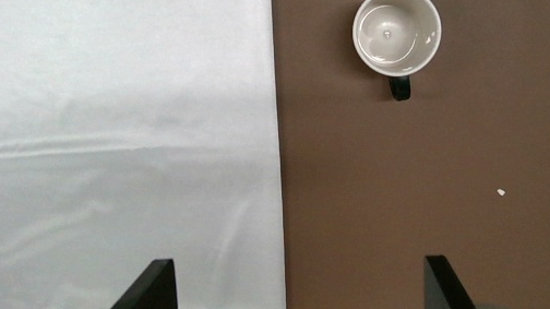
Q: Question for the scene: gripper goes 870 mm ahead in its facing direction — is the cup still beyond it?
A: No
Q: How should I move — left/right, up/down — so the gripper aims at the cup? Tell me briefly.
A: 101 mm right and 118 mm up, then it's aligned.
